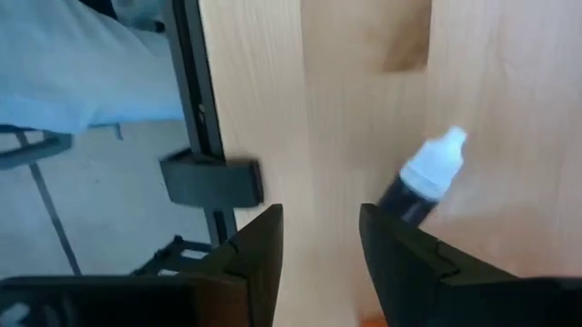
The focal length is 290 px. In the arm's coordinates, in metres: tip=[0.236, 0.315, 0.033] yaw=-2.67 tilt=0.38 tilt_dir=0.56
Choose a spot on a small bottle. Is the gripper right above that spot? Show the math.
Small bottle: at (416, 190)
Spot straight below the gripper: (338, 183)
Gap right in the image ≈ 0.033 m
Gap up in the image ≈ 0.009 m (measured parallel to the ground, though from here the point appears below the landing spot)
Image right, in the arm's axes = (cos(yaw), sin(yaw)) = (cos(-2.67), sin(-2.67)) = (-0.891, -0.454)
Image up, in the arm's axes = (-sin(yaw), cos(yaw)) = (0.454, -0.891)
Move = gap right × image right + gap up × image up = 0.033 × (-0.891, -0.454) + 0.009 × (0.454, -0.891) = (-0.025, -0.023) m
Goal = tip + move = (0.236, 0.315) + (-0.025, -0.023) = (0.211, 0.292) m
Length of the move = √((-0.025)² + (-0.023)²) = 0.034 m
Lined up (within 0.02 m)? 0.034 ≥ 0.02, so no
